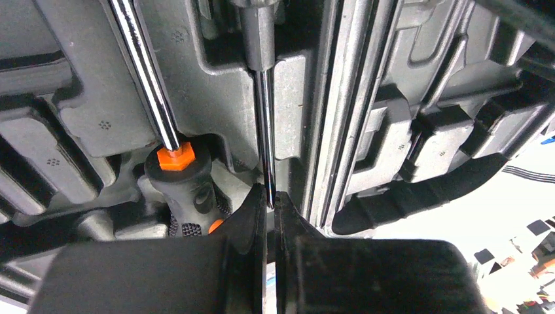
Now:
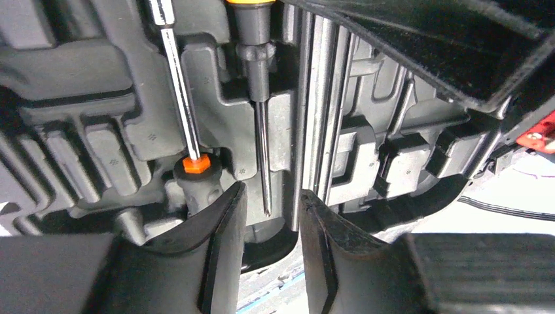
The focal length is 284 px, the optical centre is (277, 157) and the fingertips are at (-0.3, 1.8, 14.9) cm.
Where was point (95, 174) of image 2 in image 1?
[30, 177]
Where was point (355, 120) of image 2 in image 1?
[385, 90]
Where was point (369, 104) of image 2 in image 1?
[404, 69]
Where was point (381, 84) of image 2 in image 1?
[422, 41]
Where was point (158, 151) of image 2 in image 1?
[118, 143]
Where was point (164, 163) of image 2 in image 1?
[134, 153]
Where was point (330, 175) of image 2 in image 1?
[352, 163]
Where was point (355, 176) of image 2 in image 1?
[380, 161]
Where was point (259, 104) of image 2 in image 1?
[260, 75]
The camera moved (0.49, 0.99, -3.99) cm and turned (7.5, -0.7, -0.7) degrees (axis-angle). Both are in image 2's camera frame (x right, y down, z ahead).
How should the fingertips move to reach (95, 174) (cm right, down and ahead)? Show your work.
Same point in image 1: (30, 177)
Lens distortion: small
With the camera's turn undone = (30, 177) rotated by (-7.5, 0.7, 0.7) degrees = (31, 211)
Shift in x = 31 − 95 = -64 px
Pixels from centre = 31 − 277 = -246 px
Depth = (focal length × move right − pixels from centre × move ahead) / shift = (284 × 0.49 − (-246) × (-3.99)) / (-64) = (139.16 − 981.54) / (-64) = -842.38 / (-64) = 13.2 cm
Right of the camera = (x − centre x) × depth / focal length = (95 − 277) × 13.2 / 284 = -8.5 cm
Down from the camera = (y − centre y) × depth / focal length = (174 − 157) × 13.2 / 284 = 0.8 cm
From the fingertips = (right, down, depth) − fingertips = (-8.5, 0.8, 13.2) − (-0.3, 1.8, 14.9) = (-8.2, -1.0, -1.7) cm
If I closed now, would that point be between the fingertips? no
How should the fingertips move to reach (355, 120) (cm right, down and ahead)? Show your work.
Same point in image 1: (385, 90)
Lens distortion: small
With the camera's turn undone = (385, 90) rotated by (-7.5, 0.7, 0.7) degrees = (387, 129)
Shift in x = 387 − 355 = 32 px
Pixels from centre = 387 − 277 = 110 px
Depth = (focal length × move right − pixels from centre × move ahead) / shift = (284 × 0.49 − 110 × (-3.99)) / 32 = (139.16 − (-438.9)) / 32 = 578.06 / 32 = 18.1 cm
Right of the camera = (x − centre x) × depth / focal length = (355 − 277) × 18.1 / 284 = 5.0 cm
Down from the camera = (y − centre y) × depth / focal length = (120 − 157) × 18.1 / 284 = -2.4 cm
From the fingertips = (right, down, depth) − fingertips = (5.0, -2.4, 18.1) − (-0.3, 1.8, 14.9) = (5.3, -4.2, 3.2) cm
If I closed now, would that point be between the fingertips? no
